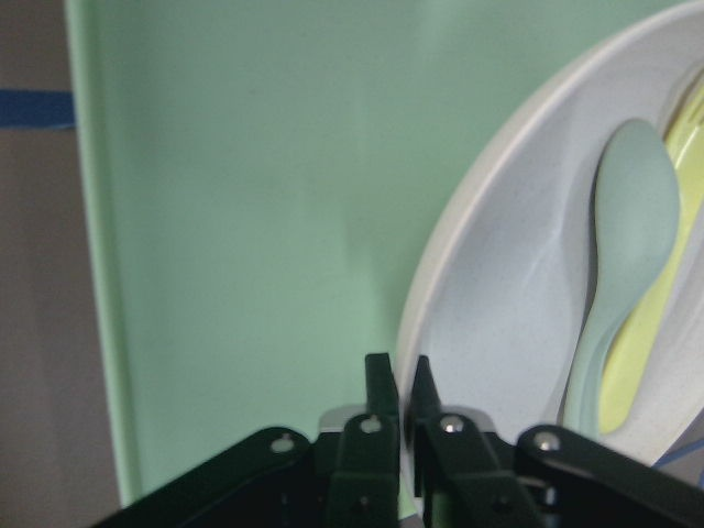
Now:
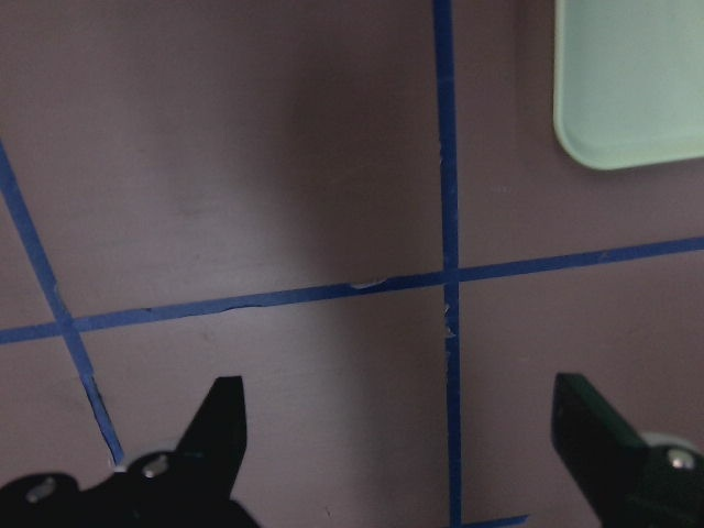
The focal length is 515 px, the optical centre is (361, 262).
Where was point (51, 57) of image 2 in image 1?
out of view
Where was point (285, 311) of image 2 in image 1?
out of view
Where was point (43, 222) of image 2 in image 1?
out of view
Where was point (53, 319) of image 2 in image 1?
out of view
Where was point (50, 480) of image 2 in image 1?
on the gripper
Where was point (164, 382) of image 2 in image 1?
out of view
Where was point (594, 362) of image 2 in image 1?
out of view
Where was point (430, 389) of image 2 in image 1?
out of view
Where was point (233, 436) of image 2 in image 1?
on the gripper
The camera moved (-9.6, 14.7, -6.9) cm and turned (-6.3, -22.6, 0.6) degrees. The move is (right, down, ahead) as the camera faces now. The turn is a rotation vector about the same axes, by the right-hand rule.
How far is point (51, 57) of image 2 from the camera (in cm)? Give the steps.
In image 1: out of view, so can't triangulate
Depth ≈ 25.3 cm
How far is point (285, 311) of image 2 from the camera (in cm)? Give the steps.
In image 1: out of view, so can't triangulate
Depth ≈ 32.4 cm
